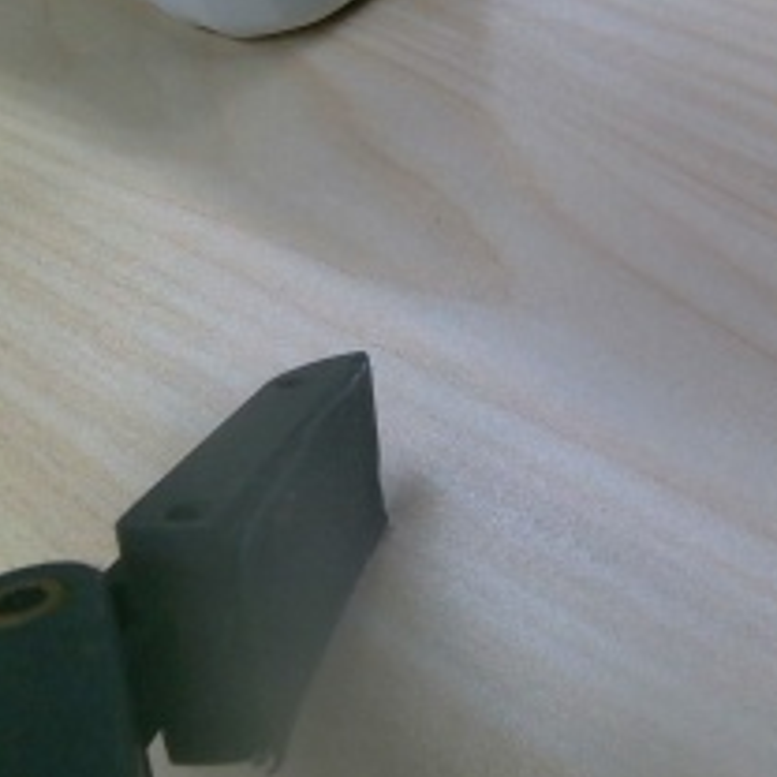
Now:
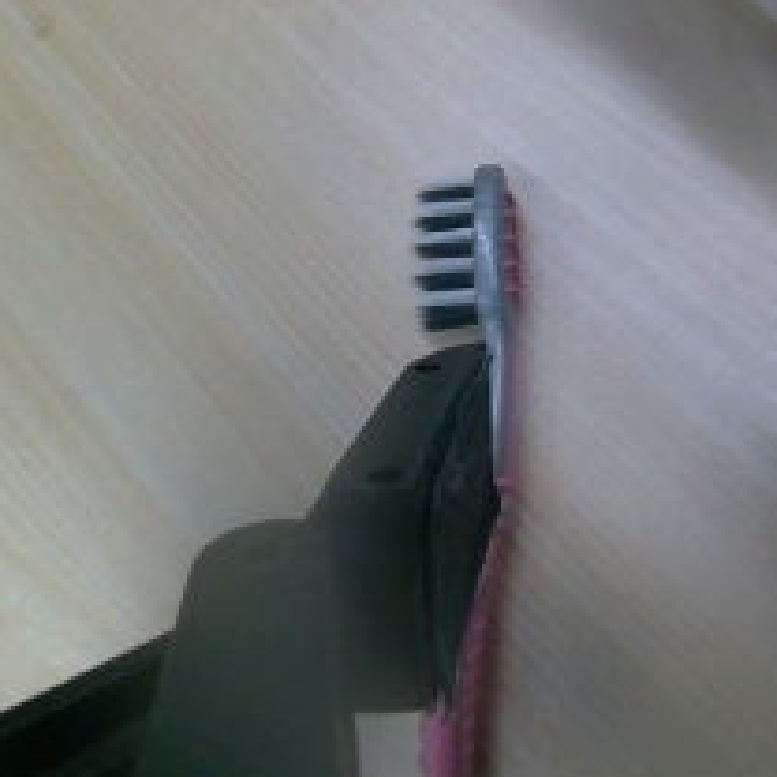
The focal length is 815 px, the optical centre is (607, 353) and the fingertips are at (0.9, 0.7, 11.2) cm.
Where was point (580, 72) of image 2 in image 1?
out of view
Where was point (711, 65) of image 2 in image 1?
[115, 69]
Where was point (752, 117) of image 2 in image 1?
[153, 108]
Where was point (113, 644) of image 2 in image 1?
out of view
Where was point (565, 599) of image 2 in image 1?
out of view
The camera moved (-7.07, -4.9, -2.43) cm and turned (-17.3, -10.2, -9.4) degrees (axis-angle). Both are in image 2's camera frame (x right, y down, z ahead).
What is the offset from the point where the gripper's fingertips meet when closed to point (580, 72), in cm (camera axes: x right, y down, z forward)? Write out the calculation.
Same point in image 1: out of view, so can't triangulate
Estimated depth ≈ 16.1 cm
Right of the camera = (x − centre x) × depth ÷ focal length = (580 − 607) × 16.1 ÷ 815 = -0.5 cm
Down from the camera = (y − centre y) × depth ÷ focal length = (72 − 353) × 16.1 ÷ 815 = -5.6 cm
Offset = (right, down, depth) − fingertips = (-0.5, -5.6, 16.1) − (0.9, 0.7, 11.2) = (-1.4, -6.3, 4.9) cm
Is that point where the fingertips would close? no
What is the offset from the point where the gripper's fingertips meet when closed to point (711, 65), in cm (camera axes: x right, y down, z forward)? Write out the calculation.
Same point in image 1: (115, 69)
Lens distortion: small
Without the rotation = (115, 69) rotated by (17.3, 10.2, 9.4) degrees = (305, -284)
Parallax in x = 305 − 711 = -406 px
Pixels from centre = 305 − 607 = -302 px
Depth = (focal length × move right − pixels from centre × move ahead) ÷ parallax = (815 × (-7.07) − (-302) × (-2.43)) ÷ (-406) = (-5762.05 − 733.86) ÷ (-406) = -6495.91 ÷ (-406) = 16.0 cm
Right of the camera = (x − centre x) × depth ÷ focal length = (711 − 607) × 16.0 ÷ 815 = 2.0 cm
Down from the camera = (y − centre y) × depth ÷ focal length = (65 − 353) × 16.0 ÷ 815 = -5.7 cm
Offset = (right, down, depth) − fingertips = (2.0, -5.7, 16.0) − (0.9, 0.7, 11.2) = (1.1, -6.4, 4.8) cm
Is that point where the fingertips would close? no
